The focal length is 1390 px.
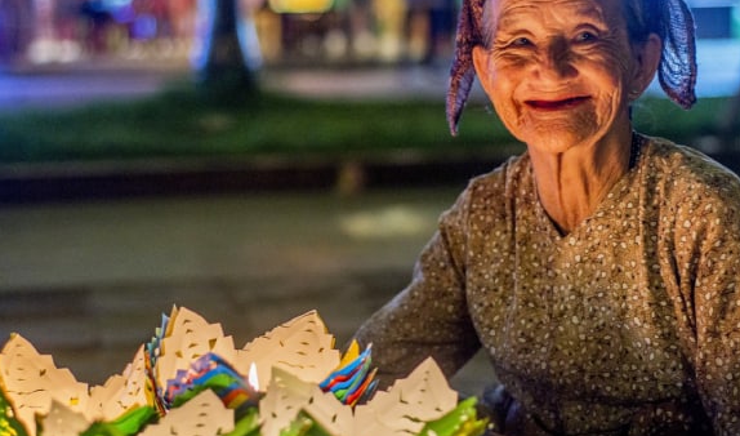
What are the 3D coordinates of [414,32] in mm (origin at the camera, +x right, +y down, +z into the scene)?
(659, -2740, 20529)

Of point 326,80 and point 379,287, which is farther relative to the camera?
point 326,80

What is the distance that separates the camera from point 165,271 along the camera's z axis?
270 inches

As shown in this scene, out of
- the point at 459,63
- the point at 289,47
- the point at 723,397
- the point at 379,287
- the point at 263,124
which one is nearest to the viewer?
the point at 723,397

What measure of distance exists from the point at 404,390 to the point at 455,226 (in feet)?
2.48

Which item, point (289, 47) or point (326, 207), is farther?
point (289, 47)

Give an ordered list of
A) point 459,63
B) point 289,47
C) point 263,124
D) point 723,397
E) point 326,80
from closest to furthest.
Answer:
point 723,397
point 459,63
point 263,124
point 326,80
point 289,47

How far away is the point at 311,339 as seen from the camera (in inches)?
80.8

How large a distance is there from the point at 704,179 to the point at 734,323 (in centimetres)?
26

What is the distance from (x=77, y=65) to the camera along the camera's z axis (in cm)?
2060

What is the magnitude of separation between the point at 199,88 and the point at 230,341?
1098 centimetres

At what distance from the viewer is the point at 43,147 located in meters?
10.1

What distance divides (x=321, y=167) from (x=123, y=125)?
262cm

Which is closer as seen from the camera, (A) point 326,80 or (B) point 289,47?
(A) point 326,80

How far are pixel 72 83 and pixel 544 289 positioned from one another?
54.3 ft

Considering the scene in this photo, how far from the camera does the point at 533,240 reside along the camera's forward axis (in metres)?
2.42

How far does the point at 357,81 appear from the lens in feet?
59.5

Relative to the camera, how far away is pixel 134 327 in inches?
221

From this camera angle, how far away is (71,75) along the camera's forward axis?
776 inches

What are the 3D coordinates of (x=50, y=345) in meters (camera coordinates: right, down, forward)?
(-1.22, 0.48, 5.33)

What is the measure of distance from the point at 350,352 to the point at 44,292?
15.0ft

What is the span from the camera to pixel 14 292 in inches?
253

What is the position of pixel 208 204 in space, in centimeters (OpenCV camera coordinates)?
(-107, -9, 920)
